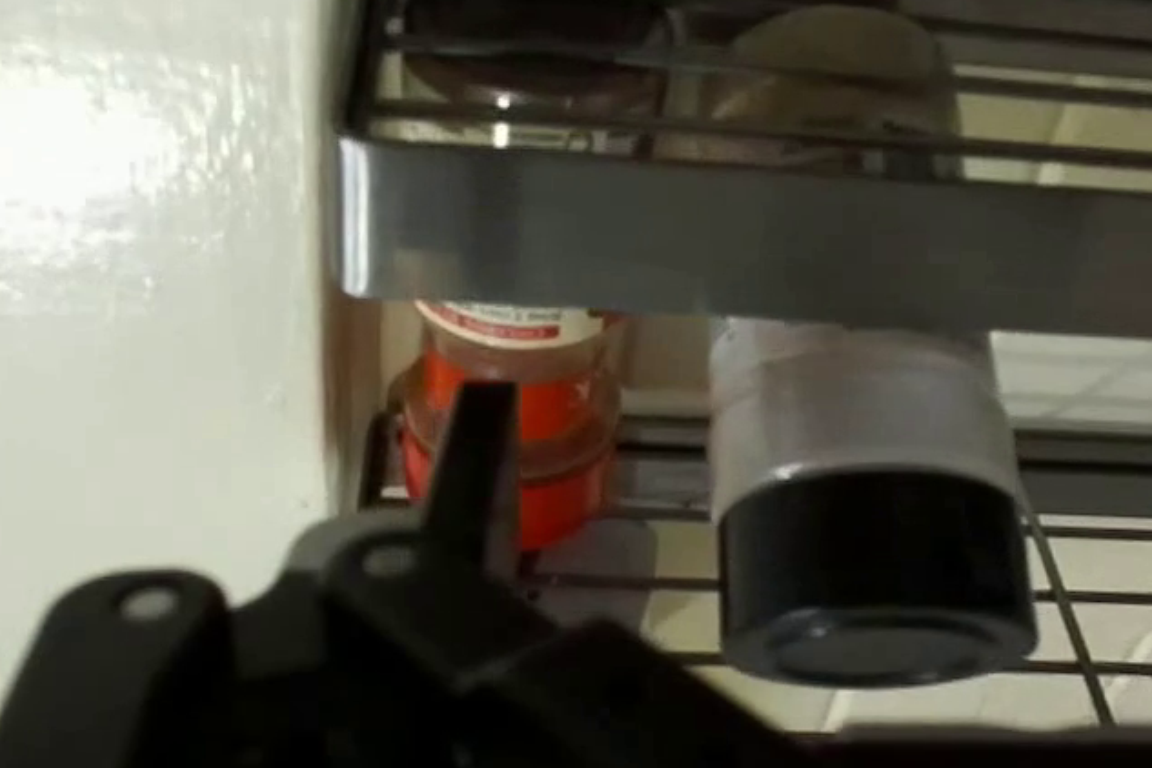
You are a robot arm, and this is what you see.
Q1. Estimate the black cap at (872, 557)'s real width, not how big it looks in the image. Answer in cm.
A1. 4.1 cm.

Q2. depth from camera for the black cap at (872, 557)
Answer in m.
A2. 0.174 m.

